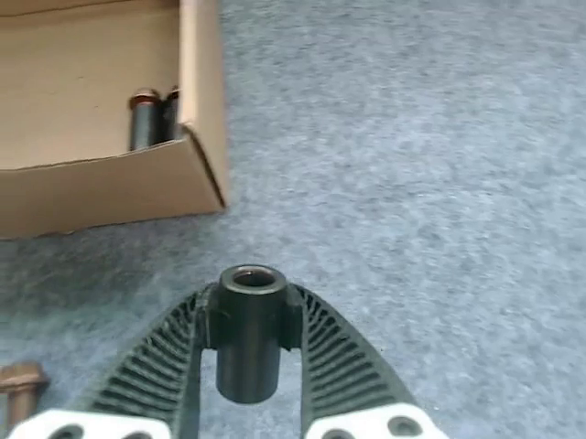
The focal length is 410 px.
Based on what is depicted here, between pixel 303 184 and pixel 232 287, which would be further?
pixel 303 184

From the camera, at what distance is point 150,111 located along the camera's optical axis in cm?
22.4

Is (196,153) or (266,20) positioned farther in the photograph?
(266,20)

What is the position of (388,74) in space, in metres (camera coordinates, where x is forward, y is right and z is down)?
(0.251, 0.054, -0.088)

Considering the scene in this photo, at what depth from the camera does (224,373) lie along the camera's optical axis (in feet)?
0.389

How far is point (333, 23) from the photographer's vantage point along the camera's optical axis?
0.276 meters

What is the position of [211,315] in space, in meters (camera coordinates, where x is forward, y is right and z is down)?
(0.114, -0.024, 0.026)

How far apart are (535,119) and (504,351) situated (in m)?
0.132

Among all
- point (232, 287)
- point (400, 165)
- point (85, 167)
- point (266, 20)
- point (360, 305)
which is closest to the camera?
point (232, 287)

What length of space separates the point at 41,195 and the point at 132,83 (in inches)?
4.50

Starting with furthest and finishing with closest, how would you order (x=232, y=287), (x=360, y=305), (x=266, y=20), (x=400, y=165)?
(x=266, y=20)
(x=400, y=165)
(x=360, y=305)
(x=232, y=287)

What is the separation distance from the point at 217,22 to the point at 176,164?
0.466ft

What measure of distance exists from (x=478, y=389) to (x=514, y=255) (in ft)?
0.208

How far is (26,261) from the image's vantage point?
0.211 meters

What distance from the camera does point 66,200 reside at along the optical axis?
176 millimetres

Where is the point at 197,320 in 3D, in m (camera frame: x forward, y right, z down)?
(0.109, -0.027, 0.026)

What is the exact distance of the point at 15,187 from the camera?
160mm

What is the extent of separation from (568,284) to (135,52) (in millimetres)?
276

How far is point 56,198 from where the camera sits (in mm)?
173

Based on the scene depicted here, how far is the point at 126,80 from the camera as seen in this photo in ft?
0.845

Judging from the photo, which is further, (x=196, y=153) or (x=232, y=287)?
(x=196, y=153)

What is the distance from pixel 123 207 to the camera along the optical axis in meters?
0.188

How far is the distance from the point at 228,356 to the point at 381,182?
131 mm
